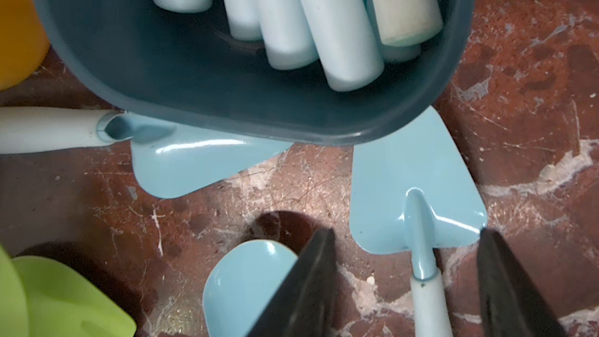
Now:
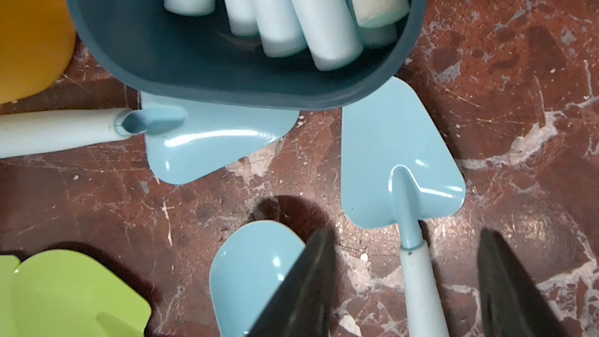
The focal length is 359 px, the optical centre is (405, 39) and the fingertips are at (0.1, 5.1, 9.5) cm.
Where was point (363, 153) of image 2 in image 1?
[376, 174]
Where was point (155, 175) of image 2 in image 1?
[142, 187]
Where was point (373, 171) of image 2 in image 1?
[385, 193]
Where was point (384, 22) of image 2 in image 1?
[413, 42]
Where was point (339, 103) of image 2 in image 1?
[357, 140]
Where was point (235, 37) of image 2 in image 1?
[236, 40]
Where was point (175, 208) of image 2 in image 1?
[166, 217]
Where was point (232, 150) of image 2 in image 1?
[229, 164]
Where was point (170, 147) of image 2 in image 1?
[159, 156]
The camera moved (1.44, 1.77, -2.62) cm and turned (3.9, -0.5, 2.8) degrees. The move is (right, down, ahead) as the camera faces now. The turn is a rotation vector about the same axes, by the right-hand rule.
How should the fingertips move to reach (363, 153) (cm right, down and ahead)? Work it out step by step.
In image 1: (376, 174)
Lens distortion: small
Without the rotation = (376, 174) rotated by (-3.9, 0.5, -2.8) degrees = (386, 204)
Shift in y = 204 - 153 = 51 px
Pixels from centre = 204 - 39 = 165 px
Depth = (focal length · move down - pixels from centre · move ahead) / shift = (359 · 1.77 - 165 · (-2.62)) / 51 = (635.43 - (-432.3)) / 51 = 1067.73 / 51 = 20.9 cm
Right of the camera ≈ -2.4 cm
Down from the camera ≈ 6.2 cm
Offset = (right, down, depth) - fingertips = (-2.4, 6.2, 20.9) - (0.1, 5.1, 9.5) = (-2.5, 1.1, 11.4) cm
Would closing now pinch that exact spot? no
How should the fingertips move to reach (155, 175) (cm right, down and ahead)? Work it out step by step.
In image 1: (142, 187)
Lens distortion: small
Without the rotation = (142, 187) rotated by (-3.9, 0.5, -2.8) degrees = (147, 229)
Shift in y = 229 - 175 = 54 px
Pixels from centre = 229 - 39 = 190 px
Depth = (focal length · move down - pixels from centre · move ahead) / shift = (359 · 1.77 - 190 · (-2.62)) / 54 = (635.43 - (-497.8)) / 54 = 1133.23 / 54 = 21.0 cm
Right of the camera ≈ -14.7 cm
Down from the camera ≈ 7.4 cm
Offset = (right, down, depth) - fingertips = (-14.7, 7.4, 21.0) - (0.1, 5.1, 9.5) = (-14.8, 2.3, 11.5) cm
Would closing now pinch that exact spot? no
